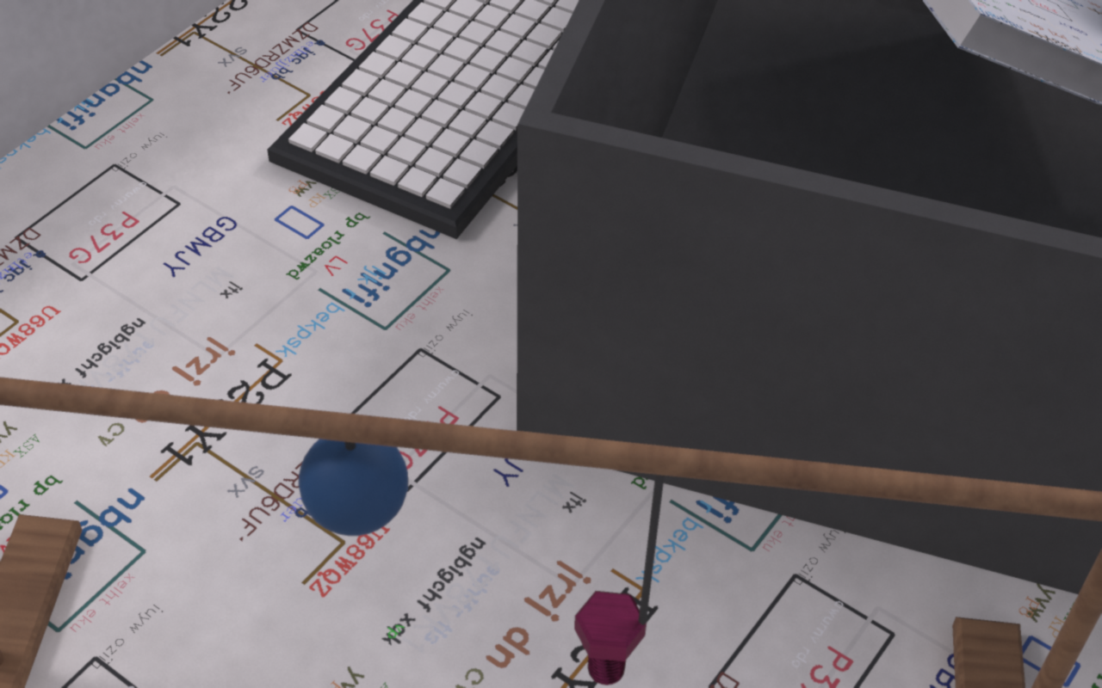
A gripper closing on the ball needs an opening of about 0.039 m.
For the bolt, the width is 0.027 m.
